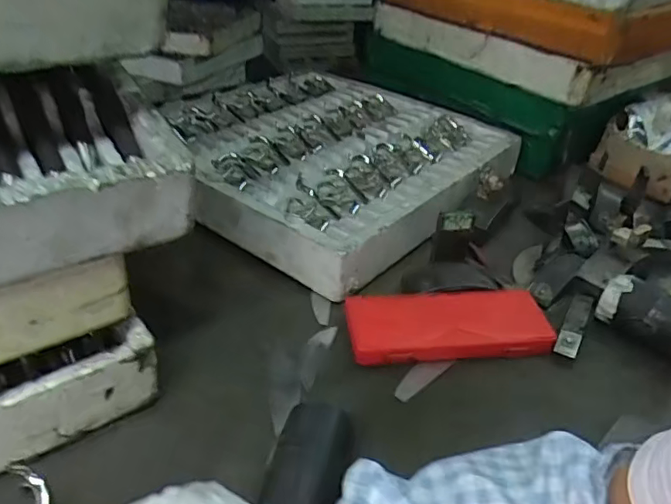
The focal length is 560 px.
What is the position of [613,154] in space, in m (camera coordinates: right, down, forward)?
(0.533, -0.186, 1.064)

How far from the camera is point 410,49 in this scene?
1296 millimetres

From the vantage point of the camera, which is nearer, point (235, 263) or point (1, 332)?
point (1, 332)

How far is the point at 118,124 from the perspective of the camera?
20.56 inches

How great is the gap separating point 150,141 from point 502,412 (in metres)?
0.478

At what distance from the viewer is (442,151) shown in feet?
3.320

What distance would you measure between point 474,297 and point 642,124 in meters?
0.734

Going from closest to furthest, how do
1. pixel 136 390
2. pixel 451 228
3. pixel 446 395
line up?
1. pixel 136 390
2. pixel 446 395
3. pixel 451 228

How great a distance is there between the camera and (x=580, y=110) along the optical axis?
1.045 meters

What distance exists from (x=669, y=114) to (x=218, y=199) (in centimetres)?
103.8

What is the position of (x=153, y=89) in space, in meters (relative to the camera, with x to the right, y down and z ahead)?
(-0.718, -0.641, 2.188)

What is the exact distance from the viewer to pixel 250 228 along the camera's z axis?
2.646 ft

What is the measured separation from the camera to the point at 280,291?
79.3 centimetres

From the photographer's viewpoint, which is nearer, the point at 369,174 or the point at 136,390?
the point at 136,390

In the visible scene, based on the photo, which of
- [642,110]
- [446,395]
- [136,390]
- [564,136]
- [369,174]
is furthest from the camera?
[642,110]

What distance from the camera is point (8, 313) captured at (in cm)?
46.8

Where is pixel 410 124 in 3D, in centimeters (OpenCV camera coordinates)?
(14.8, -25.4, 110.1)

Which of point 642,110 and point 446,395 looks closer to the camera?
point 446,395

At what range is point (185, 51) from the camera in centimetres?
201.9

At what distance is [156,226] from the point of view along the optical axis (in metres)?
0.496

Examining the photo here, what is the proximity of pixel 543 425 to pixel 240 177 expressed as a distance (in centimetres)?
57.1

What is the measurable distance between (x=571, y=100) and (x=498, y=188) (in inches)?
11.39

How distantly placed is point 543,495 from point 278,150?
0.719 m
